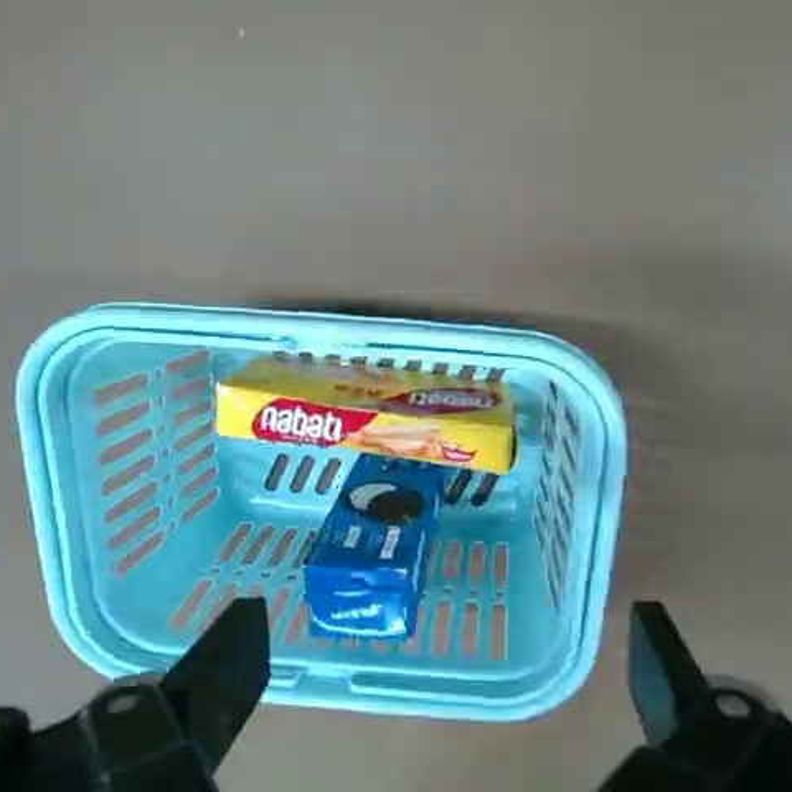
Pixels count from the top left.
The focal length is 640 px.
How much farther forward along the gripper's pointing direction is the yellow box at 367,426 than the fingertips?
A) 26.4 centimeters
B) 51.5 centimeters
A

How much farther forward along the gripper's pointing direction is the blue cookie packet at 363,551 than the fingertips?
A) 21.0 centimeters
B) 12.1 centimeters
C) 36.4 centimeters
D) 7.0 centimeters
A

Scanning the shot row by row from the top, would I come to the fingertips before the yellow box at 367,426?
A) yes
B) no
B

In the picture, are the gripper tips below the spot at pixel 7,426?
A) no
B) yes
B

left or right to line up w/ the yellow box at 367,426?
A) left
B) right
A

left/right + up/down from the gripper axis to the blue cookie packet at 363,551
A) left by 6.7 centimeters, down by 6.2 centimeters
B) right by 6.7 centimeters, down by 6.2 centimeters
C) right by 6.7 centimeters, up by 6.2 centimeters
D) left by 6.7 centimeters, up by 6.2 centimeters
A

